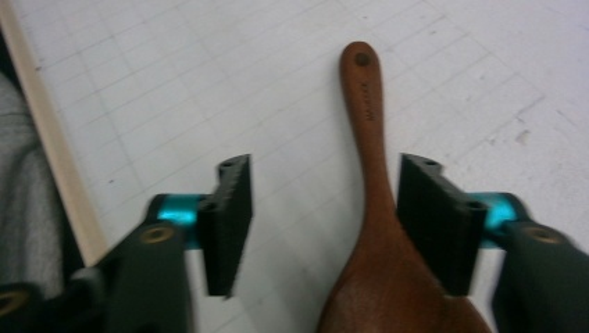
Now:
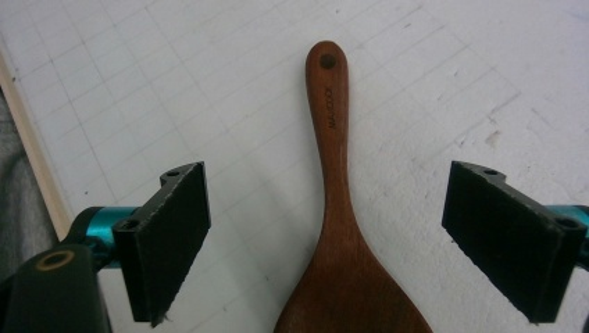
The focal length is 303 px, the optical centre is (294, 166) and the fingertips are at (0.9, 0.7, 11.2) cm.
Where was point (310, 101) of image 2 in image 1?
[345, 96]
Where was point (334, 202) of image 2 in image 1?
[377, 191]
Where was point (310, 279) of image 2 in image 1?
[355, 268]
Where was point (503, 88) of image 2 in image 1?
[528, 91]
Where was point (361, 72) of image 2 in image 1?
[391, 73]
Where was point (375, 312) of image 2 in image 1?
[423, 303]
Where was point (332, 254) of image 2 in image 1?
[377, 242]
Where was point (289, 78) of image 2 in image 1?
[320, 76]
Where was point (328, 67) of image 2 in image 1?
[363, 64]
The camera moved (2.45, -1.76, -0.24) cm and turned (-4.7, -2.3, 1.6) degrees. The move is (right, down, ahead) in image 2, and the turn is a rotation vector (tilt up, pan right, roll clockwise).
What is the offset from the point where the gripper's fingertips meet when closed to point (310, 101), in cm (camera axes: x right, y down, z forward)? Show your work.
In image 1: (345, 96)
Lens distortion: small
Without the rotation = (345, 96) rotated by (4.7, 2.3, -1.6) degrees = (357, 67)
Parallax in x = 357 − 310 = 47 px
Pixels from centre = 357 − 294 = 63 px
Depth = (focal length × move right − pixels from centre × move ahead) / parallax = (303 × 2.45 − 63 × (-0.24)) / 47 = (742.35 − (-15.12)) / 47 = 757.47 / 47 = 16.1 cm
Right of the camera = (x − centre x) × depth / focal length = (310 − 294) × 16.1 / 303 = 0.9 cm
Down from the camera = (y − centre y) × depth / focal length = (101 − 166) × 16.1 / 303 = -3.5 cm
From the fingertips = (right, down, depth) − fingertips = (0.9, -3.5, 16.1) − (0.9, 0.7, 11.2) = (0.0, -4.2, 4.9) cm
If I closed now, would that point be between the fingertips? no
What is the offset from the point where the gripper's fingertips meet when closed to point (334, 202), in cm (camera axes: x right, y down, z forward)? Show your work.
In image 1: (377, 191)
Lens distortion: small
Without the rotation = (377, 191) rotated by (4.7, 2.3, -1.6) degrees = (390, 164)
Parallax in x = 390 − 334 = 56 px
Pixels from centre = 390 − 294 = 96 px
Depth = (focal length × move right − pixels from centre × move ahead) / parallax = (303 × 2.45 − 96 × (-0.24)) / 56 = (742.35 − (-23.04)) / 56 = 765.39 / 56 = 13.7 cm
Right of the camera = (x − centre x) × depth / focal length = (334 − 294) × 13.7 / 303 = 1.8 cm
Down from the camera = (y − centre y) × depth / focal length = (202 − 166) × 13.7 / 303 = 1.6 cm
From the fingertips = (right, down, depth) − fingertips = (1.8, 1.6, 13.7) − (0.9, 0.7, 11.2) = (0.9, 0.9, 2.5) cm
If I closed now, would that point be between the fingertips? no
